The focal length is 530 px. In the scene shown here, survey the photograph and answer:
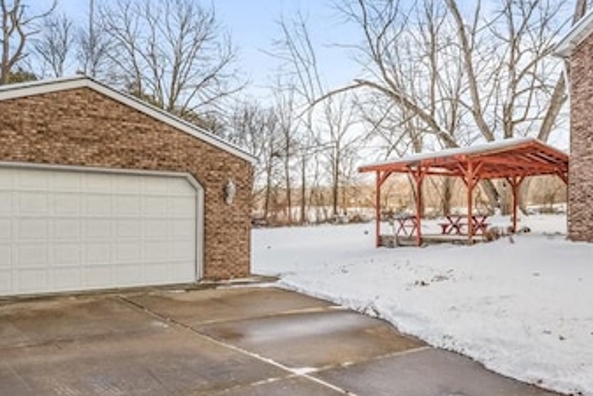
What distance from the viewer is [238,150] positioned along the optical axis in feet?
38.0

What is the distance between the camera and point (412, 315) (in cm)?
723

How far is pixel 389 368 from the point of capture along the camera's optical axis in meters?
5.19

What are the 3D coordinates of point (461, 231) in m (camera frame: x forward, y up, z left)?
(18.37, -1.21, -6.01)

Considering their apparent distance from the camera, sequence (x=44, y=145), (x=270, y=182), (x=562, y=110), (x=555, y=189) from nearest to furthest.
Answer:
(x=44, y=145)
(x=562, y=110)
(x=270, y=182)
(x=555, y=189)

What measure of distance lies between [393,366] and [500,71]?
22.5m

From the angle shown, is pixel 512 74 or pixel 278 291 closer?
pixel 278 291

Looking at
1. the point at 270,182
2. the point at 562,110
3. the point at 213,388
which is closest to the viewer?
the point at 213,388

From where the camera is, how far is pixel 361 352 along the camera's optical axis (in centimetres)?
576

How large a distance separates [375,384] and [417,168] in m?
12.2

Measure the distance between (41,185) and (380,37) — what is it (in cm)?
1822

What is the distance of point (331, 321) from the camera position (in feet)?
24.2

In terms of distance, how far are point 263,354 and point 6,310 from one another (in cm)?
469

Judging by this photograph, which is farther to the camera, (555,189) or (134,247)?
(555,189)

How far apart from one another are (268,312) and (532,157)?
1055cm

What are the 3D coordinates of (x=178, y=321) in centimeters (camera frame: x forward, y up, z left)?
(753, -173, 161)

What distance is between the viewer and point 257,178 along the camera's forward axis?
1343 inches

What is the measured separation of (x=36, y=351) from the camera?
19.8 ft

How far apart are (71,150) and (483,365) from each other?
7.87m

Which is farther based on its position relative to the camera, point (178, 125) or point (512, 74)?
point (512, 74)

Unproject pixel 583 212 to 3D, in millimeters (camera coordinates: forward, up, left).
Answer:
(12890, -362, -7479)

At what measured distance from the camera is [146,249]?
10.6m

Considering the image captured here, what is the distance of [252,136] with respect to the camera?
34.0m
